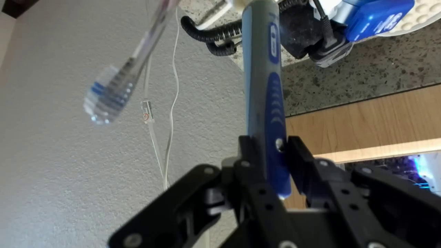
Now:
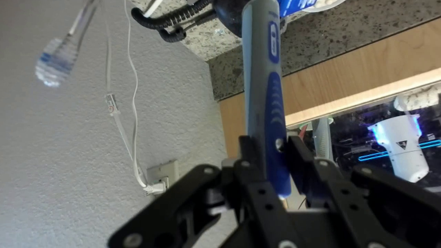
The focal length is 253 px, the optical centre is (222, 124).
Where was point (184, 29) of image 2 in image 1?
[235, 43]
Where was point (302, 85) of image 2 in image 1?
[363, 119]
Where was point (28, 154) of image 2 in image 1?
[60, 147]
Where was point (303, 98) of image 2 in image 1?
[362, 134]
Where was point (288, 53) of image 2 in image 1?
[348, 80]
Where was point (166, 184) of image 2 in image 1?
hidden
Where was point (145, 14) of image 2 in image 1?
[199, 27]
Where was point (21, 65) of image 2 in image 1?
[63, 58]
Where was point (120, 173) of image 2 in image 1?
[146, 182]
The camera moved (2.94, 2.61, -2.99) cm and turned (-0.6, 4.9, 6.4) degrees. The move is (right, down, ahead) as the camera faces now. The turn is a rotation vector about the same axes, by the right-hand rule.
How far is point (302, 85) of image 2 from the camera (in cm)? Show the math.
In image 1: (363, 119)
Lens distortion: small
With the camera's turn undone = (363, 119) rotated by (0.6, -4.9, -6.4) degrees = (334, 103)
Shift in x = 334 - 302 = 32 px
Pixels from centre = 334 - 222 = 112 px
Depth = (focal length * move right - pixels from centre * move ahead) / shift = (253 * 2.94 - 112 * (-2.99)) / 32 = (743.82 - (-334.88)) / 32 = 1078.7 / 32 = 33.7 cm
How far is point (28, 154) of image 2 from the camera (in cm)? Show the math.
In image 1: (60, 147)
Lens distortion: small
With the camera's turn undone = (60, 147) rotated by (0.6, -4.9, -6.4) degrees = (32, 166)
Shift in y = 166 - 154 = 12 px
Pixels from centre = 166 - 124 = 42 px
Depth = (focal length * move down - pixels from centre * move ahead) / shift = (253 * 2.61 - 42 * (-2.99)) / 12 = (660.33 - (-125.58)) / 12 = 785.91 / 12 = 65.5 cm
